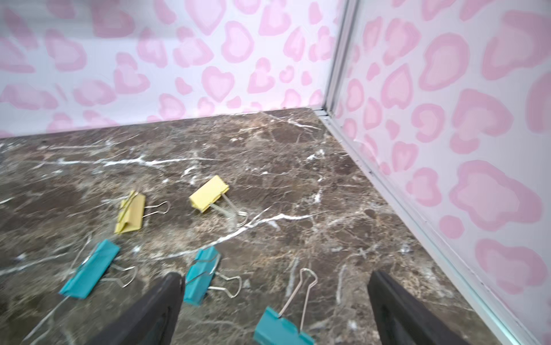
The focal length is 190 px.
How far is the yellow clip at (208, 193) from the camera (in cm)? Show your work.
Real size ≈ 5.4 cm
Opposite edges: (193, 207), (222, 181)
Size in pixels = sqrt((222 - 193)^2 + (207 - 181)^2) = 39 px
Depth = focal length * real size / size in pixels = 190 * 5.4 / 39 = 26.3 cm
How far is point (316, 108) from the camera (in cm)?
55.0
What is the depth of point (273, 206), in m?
0.284
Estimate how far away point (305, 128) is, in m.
0.435
